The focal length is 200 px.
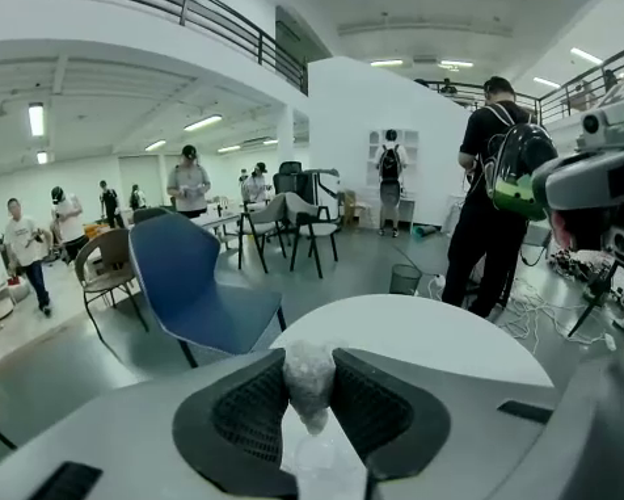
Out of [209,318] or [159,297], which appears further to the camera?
[209,318]

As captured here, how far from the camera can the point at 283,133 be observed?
3843mm

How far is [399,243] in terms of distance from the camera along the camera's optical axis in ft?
10.453

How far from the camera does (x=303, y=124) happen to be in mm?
5116

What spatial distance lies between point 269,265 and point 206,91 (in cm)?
354.1

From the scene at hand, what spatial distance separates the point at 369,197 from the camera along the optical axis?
14.042 feet

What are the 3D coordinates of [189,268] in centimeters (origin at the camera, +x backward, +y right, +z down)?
(-83.5, -57.5, 8.6)

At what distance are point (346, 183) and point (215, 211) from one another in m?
2.957

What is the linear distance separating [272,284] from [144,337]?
1287 mm

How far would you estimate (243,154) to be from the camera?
7410 mm

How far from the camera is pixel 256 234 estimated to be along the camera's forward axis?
207.3 centimetres

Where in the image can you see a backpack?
(504, 204)

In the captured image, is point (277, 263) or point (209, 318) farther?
point (277, 263)

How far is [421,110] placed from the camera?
3355 mm

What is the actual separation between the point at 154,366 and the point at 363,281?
2017 mm

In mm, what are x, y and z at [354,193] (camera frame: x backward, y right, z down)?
(-4412, 983, -1303)

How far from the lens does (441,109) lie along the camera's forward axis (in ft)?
10.549

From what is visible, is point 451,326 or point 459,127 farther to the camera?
point 459,127
